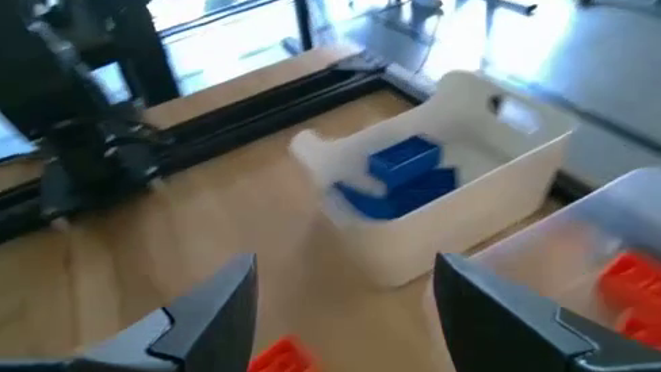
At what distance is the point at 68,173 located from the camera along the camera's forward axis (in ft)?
1.479

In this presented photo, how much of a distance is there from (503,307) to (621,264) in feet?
0.953

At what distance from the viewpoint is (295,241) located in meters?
0.398

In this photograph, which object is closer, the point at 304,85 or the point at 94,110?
the point at 94,110

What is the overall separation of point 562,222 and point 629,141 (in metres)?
1.843

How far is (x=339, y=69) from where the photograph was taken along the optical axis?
599mm

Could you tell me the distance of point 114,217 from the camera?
45.7 centimetres

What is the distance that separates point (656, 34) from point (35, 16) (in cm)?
297.2

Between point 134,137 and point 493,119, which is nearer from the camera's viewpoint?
point 493,119

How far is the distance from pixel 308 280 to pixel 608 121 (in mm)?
2012

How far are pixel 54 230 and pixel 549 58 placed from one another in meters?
2.564

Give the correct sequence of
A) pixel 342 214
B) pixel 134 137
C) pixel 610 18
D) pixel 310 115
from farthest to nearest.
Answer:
pixel 610 18
pixel 310 115
pixel 134 137
pixel 342 214

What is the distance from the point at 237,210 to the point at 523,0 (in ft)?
10.547

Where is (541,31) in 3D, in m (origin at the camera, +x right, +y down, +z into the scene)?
(1.252, -0.921, 2.681)

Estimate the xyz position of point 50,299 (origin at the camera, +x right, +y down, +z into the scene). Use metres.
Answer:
(-0.252, 0.102, 0.378)

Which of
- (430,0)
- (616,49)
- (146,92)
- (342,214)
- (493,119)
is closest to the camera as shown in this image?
(342,214)

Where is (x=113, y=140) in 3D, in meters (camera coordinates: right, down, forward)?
(-0.232, -0.049, 0.457)

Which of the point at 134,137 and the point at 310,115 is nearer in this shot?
the point at 134,137

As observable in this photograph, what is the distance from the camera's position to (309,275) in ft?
1.207

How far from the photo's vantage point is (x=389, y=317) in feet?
1.078

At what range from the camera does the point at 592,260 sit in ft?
1.129

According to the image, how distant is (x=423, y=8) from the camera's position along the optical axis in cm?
321.9

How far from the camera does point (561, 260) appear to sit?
0.349 m
